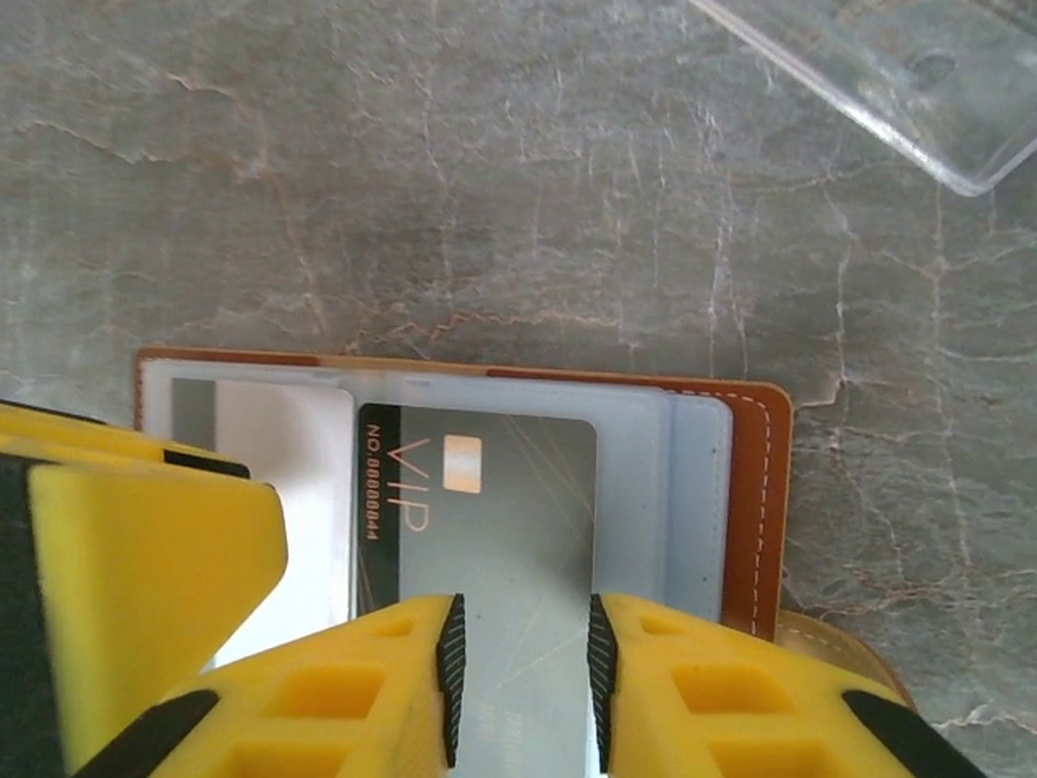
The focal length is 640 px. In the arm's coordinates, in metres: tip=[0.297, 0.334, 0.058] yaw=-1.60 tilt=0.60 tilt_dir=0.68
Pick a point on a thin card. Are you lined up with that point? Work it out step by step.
Thin card: pixel (473, 501)
Spot straight below the gripper: (584, 571)
Error right in the image ≈ -0.022 m
Error up in the image ≈ 0.011 m
Image right, in the arm's axes = (cos(yaw), sin(yaw)) = (cos(-1.60), sin(-1.60)) = (-0.029, -1.000)
Image up, in the arm's axes = (-sin(yaw), cos(yaw)) = (1.000, -0.029)
Move = error right × image right + error up × image up = -0.022 × (-0.029, -1.000) + 0.011 × (1.000, -0.029) = (0.012, 0.022) m
Target = tip + move = (0.297, 0.334) + (0.012, 0.022) = (0.309, 0.356) m
Distance to move = √(0.012² + 0.022²) = 0.025 m
Lined up (within 0.02 m)? 0.025 ≥ 0.02, so no
